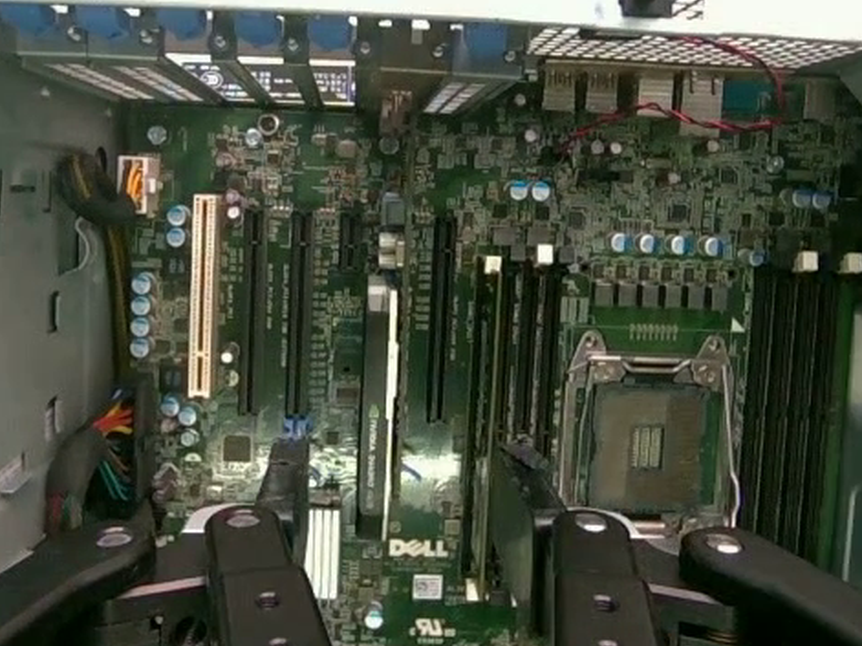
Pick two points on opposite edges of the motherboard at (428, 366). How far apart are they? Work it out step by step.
Real size ≈ 26.6 cm
Endpoints: (156, 382), (755, 347)
Apparent size = √((755 − 156)² + (382 − 347)²) = 600 px
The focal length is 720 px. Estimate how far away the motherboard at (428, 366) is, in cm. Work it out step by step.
Depth = focal length × real size / apparent size = 720 × 26.6 / 600 = 31.9 cm
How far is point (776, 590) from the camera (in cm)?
8.6
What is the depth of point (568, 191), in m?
0.32
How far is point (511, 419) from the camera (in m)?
0.32
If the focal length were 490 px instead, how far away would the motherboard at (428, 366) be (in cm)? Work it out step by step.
Depth = focal length × real size / apparent size = 490 × 26.6 / 600 = 21.7 cm
